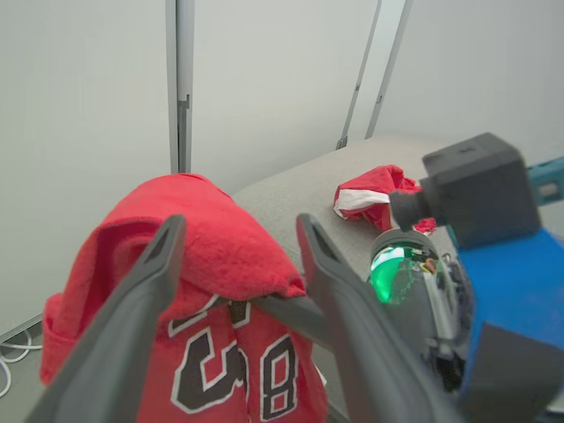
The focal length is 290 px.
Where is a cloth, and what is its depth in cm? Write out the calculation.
Location: (360, 200)
Opposite edges: (355, 220), (395, 166)
Apparent size = √((395 − 355)² + (220 − 166)²) = 67 px
True size ≈ 11.3 cm
Distance = focal length × true size ÷ apparent size = 290 × 11.3 ÷ 67 = 48.9 cm
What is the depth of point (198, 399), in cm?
14.1
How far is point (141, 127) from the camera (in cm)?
64.0
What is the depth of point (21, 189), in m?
0.499
